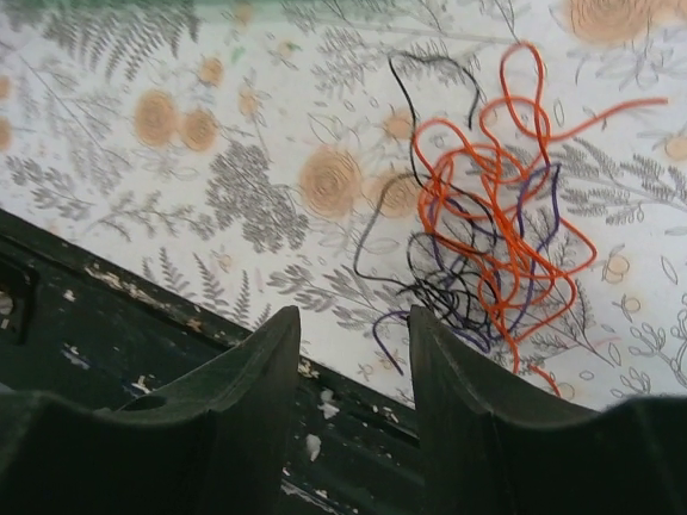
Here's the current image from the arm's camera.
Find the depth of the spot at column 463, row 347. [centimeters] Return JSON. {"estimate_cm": 10.6}
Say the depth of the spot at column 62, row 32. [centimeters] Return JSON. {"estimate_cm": 36.9}
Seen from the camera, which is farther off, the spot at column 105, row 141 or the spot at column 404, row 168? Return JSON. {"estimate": "spot at column 105, row 141"}
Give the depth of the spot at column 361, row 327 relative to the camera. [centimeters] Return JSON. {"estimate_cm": 28.1}
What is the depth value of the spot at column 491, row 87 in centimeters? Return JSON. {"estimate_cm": 24.1}
